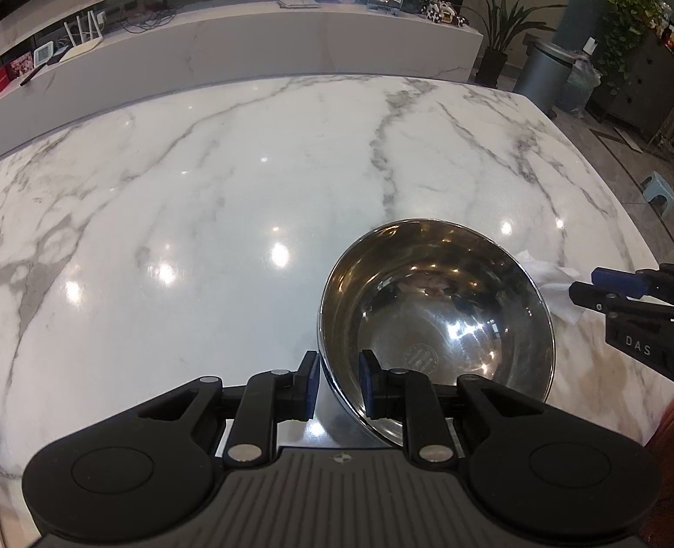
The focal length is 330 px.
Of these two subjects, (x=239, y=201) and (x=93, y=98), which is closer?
(x=239, y=201)

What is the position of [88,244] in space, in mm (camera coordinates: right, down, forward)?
(-221, -27, 227)

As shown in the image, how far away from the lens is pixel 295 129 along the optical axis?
327mm

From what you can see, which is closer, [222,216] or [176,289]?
[176,289]

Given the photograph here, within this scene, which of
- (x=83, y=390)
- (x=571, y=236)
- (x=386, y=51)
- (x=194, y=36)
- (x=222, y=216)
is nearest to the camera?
(x=83, y=390)

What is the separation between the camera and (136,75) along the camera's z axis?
0.943 metres

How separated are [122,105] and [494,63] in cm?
178.6

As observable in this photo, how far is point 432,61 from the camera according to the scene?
1248mm

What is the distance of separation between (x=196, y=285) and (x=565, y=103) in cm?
226.4

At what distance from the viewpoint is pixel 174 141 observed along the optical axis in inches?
11.97

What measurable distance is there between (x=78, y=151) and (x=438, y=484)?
0.465 m

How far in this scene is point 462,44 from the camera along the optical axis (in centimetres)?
116.9

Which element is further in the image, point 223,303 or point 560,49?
point 560,49

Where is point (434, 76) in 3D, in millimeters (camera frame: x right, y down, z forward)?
(468, -963, 1325)

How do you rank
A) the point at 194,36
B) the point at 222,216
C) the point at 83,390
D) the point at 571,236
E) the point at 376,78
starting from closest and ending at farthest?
the point at 83,390
the point at 222,216
the point at 571,236
the point at 376,78
the point at 194,36

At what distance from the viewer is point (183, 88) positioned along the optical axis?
108.6cm

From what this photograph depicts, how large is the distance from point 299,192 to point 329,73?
123.9cm

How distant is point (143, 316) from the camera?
0.665 feet

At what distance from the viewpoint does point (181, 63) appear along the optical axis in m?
0.990

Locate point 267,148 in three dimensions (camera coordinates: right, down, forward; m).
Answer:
(-0.070, -0.126, 0.306)

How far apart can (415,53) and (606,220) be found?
126.9cm

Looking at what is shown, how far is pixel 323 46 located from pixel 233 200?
1.214m

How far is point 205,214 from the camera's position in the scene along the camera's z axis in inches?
10.02
